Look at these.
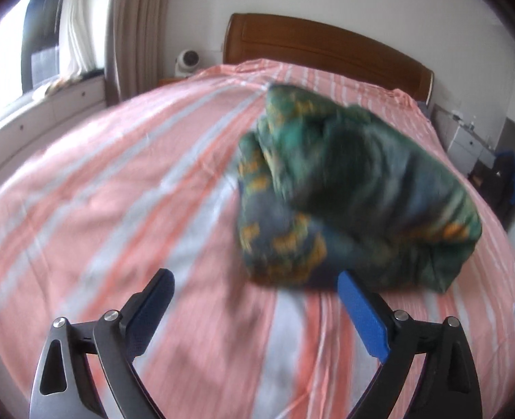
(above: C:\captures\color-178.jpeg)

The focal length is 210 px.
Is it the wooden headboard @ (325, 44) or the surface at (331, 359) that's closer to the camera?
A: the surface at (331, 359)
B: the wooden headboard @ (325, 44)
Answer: A
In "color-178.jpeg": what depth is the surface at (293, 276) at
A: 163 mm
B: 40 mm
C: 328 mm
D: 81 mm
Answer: A
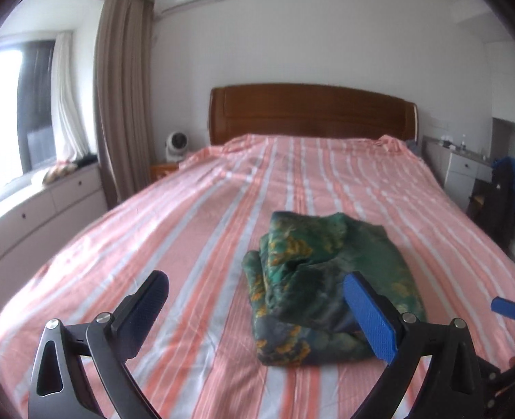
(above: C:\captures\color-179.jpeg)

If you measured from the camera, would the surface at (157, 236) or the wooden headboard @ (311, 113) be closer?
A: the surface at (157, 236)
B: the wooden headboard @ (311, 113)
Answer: A
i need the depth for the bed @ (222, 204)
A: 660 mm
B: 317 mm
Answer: A
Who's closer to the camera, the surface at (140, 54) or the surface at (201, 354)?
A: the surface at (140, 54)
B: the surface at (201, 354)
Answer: B
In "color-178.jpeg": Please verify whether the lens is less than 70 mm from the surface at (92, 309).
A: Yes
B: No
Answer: B
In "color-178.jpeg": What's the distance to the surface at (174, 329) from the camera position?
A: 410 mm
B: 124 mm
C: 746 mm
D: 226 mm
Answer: B
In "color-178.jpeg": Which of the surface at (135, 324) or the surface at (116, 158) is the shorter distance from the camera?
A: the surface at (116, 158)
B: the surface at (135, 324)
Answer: B
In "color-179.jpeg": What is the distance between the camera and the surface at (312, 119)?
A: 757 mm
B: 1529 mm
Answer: B
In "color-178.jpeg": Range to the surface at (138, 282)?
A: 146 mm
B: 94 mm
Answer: A
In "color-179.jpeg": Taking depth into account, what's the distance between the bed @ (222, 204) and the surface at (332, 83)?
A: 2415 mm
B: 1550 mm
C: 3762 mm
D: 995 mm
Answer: B
